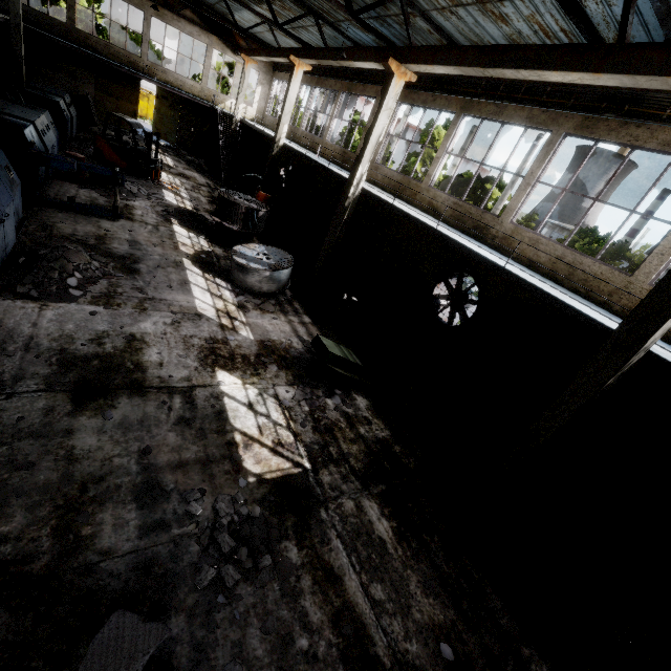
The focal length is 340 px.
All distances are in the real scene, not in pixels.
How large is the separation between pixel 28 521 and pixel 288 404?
14.0 feet

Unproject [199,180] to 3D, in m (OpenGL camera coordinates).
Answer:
(-8.62, 9.82, -21.31)

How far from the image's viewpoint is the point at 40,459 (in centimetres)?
457

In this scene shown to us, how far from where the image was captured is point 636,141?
26.6 ft

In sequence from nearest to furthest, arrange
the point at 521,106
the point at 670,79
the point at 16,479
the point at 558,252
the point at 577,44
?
the point at 16,479
the point at 670,79
the point at 577,44
the point at 558,252
the point at 521,106

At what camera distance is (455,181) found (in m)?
29.0

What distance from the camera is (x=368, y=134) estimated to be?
463 inches

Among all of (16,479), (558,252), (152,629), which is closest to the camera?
(152,629)

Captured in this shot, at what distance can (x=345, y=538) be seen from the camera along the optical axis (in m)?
5.27

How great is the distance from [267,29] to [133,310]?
2435 centimetres

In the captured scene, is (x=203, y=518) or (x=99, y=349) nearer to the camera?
(x=203, y=518)

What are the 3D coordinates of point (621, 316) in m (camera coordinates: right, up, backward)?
(6.96, 0.47, -8.17)

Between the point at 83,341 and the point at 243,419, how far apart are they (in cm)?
354

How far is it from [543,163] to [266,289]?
9142mm

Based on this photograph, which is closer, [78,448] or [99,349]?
[78,448]

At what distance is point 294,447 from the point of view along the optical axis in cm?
639

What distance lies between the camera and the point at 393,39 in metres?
14.3

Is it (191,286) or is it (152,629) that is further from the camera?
(191,286)

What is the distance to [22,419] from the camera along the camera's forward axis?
16.1ft

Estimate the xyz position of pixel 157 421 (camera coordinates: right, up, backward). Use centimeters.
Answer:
(-304, -148, -573)

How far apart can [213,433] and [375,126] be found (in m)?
11.1

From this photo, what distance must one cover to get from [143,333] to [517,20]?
12.7 m

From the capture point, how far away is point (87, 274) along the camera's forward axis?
8250 mm
